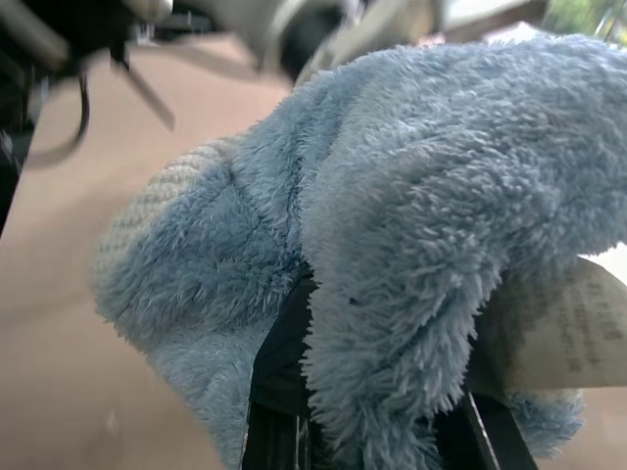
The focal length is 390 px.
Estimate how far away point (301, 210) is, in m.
0.081
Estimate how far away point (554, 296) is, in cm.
6.3
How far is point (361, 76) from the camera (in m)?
0.080
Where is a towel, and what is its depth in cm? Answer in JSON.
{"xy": [392, 215], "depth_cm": 5.5}
